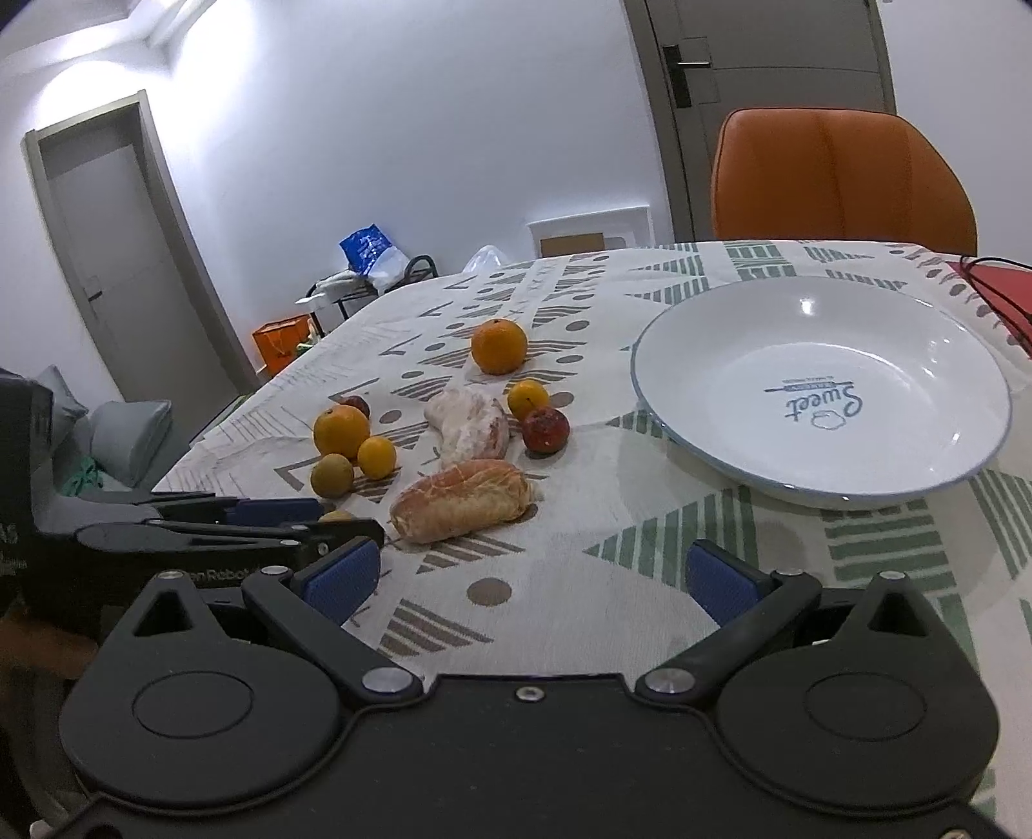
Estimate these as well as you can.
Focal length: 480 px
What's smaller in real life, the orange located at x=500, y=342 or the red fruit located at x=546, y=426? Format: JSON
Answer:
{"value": "red fruit"}
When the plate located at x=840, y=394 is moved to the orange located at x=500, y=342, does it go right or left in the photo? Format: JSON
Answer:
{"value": "left"}
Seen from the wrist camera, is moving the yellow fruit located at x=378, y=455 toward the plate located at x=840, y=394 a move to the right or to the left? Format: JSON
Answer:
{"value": "right"}
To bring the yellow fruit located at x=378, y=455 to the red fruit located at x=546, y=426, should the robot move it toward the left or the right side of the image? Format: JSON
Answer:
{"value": "right"}
